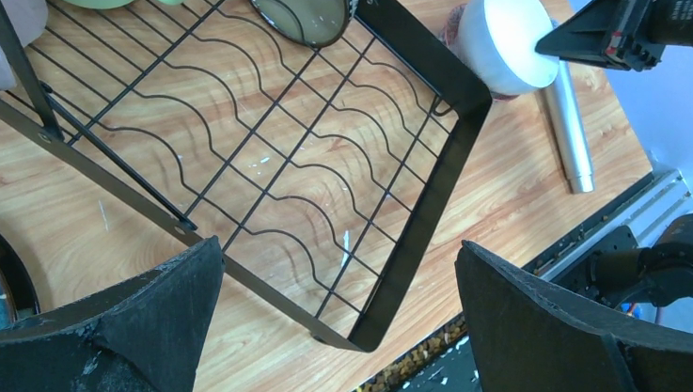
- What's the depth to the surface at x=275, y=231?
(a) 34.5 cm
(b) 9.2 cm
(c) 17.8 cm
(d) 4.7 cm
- (a) 34.5 cm
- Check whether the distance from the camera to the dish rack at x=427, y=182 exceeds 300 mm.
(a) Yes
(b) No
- (a) Yes
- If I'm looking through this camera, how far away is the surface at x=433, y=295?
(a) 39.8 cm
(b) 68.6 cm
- (a) 39.8 cm
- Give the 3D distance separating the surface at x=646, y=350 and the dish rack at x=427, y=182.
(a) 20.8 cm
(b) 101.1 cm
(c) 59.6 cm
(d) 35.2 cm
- (d) 35.2 cm
